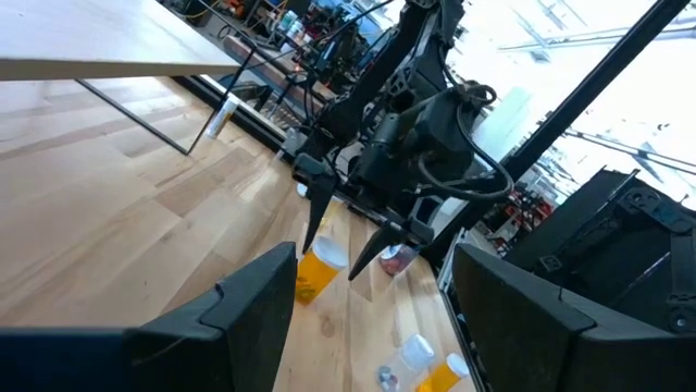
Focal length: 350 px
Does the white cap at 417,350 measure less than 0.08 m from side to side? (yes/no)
Yes
